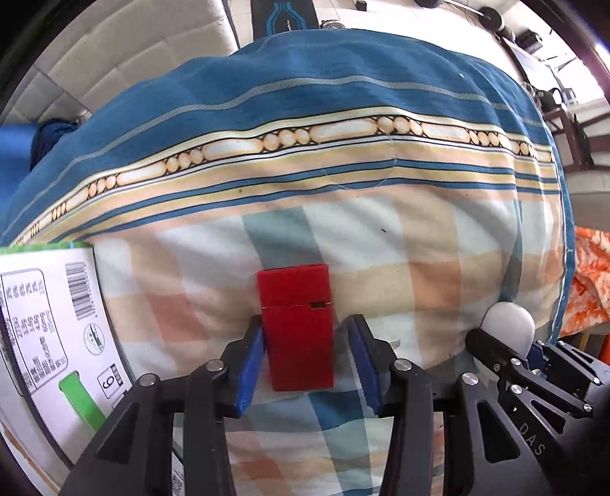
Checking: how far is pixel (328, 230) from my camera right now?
103 mm.
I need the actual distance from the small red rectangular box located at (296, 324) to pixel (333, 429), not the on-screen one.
84 mm.
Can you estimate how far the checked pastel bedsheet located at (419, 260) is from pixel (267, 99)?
106 mm.
